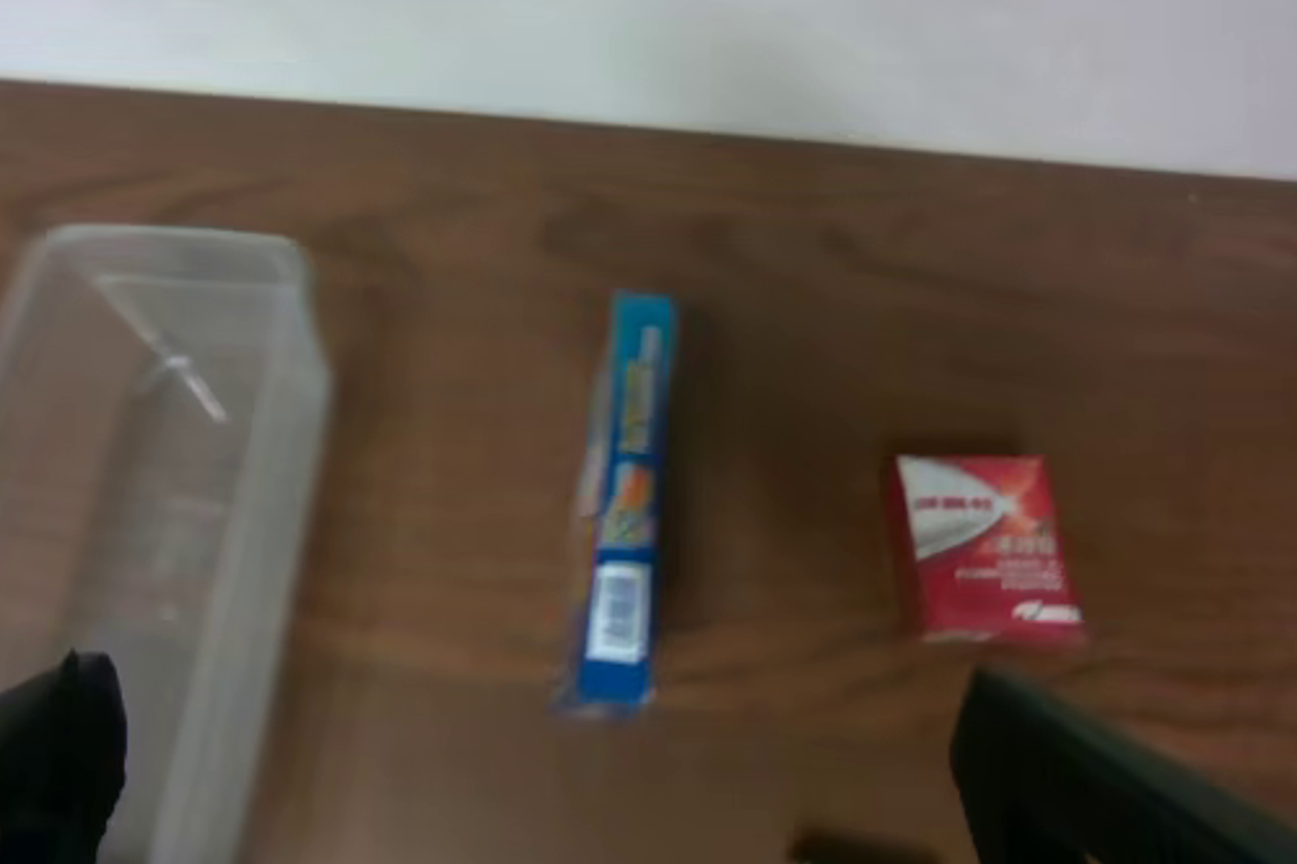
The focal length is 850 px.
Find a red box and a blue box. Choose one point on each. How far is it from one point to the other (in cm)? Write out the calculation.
Red box: pixel (968, 499), depth ≈ 40.0 cm
Blue box: pixel (610, 681), depth ≈ 30.4 cm
Difference across the image ≈ 18.8 cm
Depth difference = 40.0 - 30.4 = 9.6 cm
Total distance = sqrt(difference across the image^2 + depth difference^2) = sqrt(18.8^2 + 9.6^2) = 21.1 cm
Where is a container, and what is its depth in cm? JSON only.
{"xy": [115, 512], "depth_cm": 43.9}
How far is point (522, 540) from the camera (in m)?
0.430
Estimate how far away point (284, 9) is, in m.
0.480
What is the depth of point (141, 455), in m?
0.453
